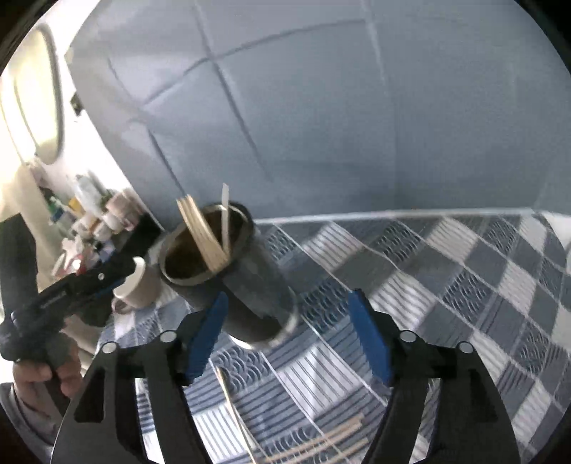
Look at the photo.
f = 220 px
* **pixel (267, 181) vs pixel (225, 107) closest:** pixel (225, 107)
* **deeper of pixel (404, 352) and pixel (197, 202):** pixel (197, 202)
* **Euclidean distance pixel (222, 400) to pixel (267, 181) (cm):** 34.4
